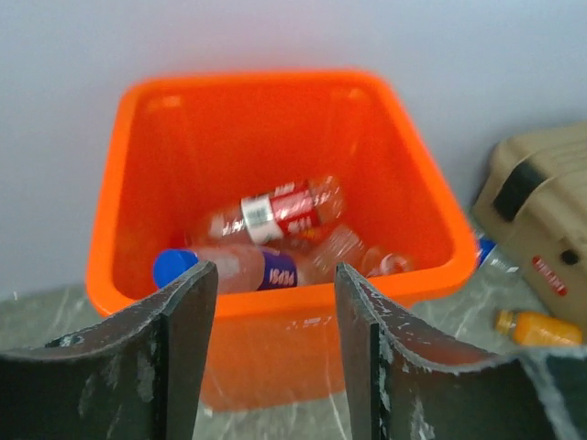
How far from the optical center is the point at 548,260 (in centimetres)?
66.6

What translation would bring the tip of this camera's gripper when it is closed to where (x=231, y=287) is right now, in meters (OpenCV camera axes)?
(-0.040, 0.033, 0.152)

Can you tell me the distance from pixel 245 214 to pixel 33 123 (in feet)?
0.923

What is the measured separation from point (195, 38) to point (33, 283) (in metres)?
0.525

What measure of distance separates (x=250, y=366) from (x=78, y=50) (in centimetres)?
39.1

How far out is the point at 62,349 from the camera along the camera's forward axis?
6.8cm

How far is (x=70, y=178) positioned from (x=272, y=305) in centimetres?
42.3

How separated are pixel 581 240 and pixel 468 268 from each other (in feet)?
1.331

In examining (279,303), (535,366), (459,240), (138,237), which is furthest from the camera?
(138,237)

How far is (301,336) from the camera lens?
36.1 centimetres

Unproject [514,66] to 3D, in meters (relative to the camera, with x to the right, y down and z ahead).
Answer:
(0.339, -0.236, 0.606)

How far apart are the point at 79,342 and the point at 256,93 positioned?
0.425m

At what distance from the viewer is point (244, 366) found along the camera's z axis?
0.410m

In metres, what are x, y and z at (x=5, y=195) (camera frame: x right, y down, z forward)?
(-0.401, -0.034, 0.542)

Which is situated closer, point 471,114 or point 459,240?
point 459,240

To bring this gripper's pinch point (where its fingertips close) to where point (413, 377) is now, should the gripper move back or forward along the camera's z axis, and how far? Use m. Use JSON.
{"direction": "back", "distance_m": 0.087}

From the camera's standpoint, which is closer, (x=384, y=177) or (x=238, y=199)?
(x=384, y=177)

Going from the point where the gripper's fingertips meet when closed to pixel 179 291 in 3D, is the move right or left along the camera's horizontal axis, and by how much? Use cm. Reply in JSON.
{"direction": "left", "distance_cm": 2.5}

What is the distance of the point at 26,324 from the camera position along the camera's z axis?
64.1 centimetres

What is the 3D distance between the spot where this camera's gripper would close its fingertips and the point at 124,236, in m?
0.214

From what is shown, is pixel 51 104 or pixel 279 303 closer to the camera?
pixel 279 303

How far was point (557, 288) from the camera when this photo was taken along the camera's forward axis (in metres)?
0.665

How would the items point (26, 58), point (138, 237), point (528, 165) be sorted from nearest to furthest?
point (138, 237) < point (26, 58) < point (528, 165)

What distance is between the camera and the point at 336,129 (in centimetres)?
51.4

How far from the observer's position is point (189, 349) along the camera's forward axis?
11.8 cm

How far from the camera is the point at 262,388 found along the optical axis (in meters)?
0.496

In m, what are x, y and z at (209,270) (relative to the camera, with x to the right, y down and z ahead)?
(-0.030, 0.018, 0.142)
